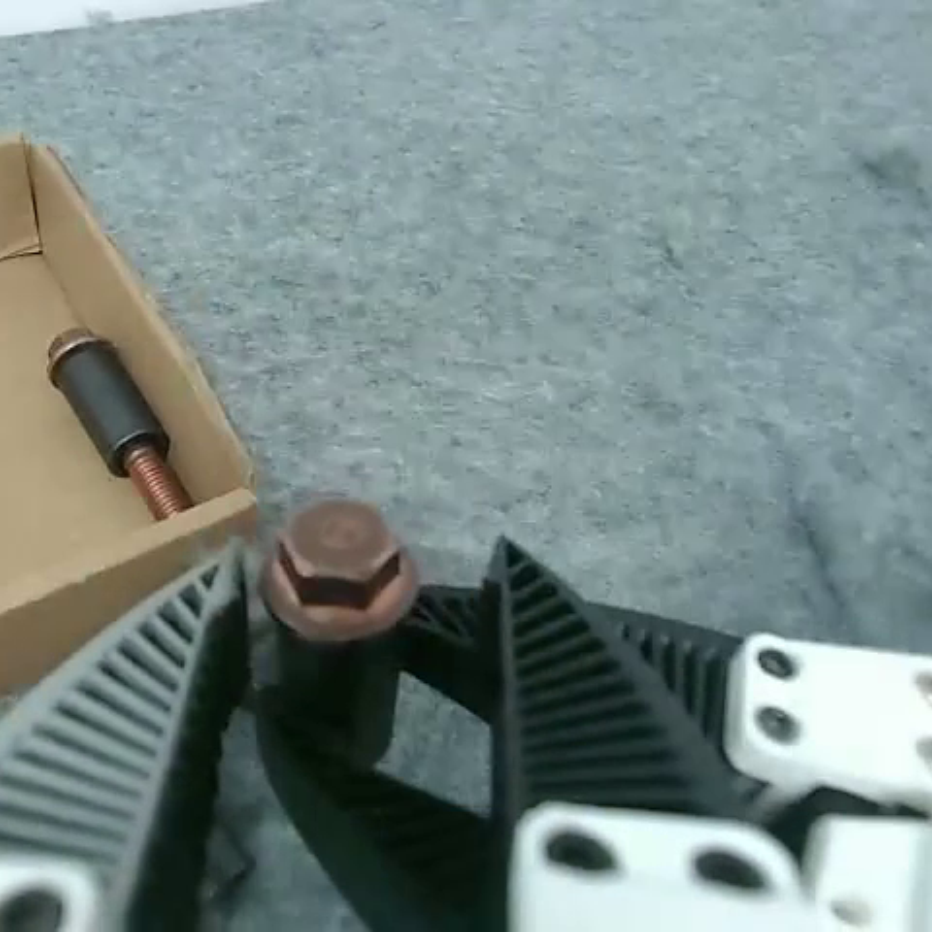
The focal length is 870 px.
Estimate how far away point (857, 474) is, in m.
0.270
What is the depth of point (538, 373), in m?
0.282
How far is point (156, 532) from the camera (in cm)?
17.8
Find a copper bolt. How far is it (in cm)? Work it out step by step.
Position in the image: (338, 573)
Edge pixels: (293, 517), (377, 634)
Apparent size = √((377 - 293)² + (634 - 517)²) = 144 px
Actual size ≈ 1.8 cm
Depth = focal length · actual size / apparent size = 870 · 1.8 / 144 = 10.9 cm
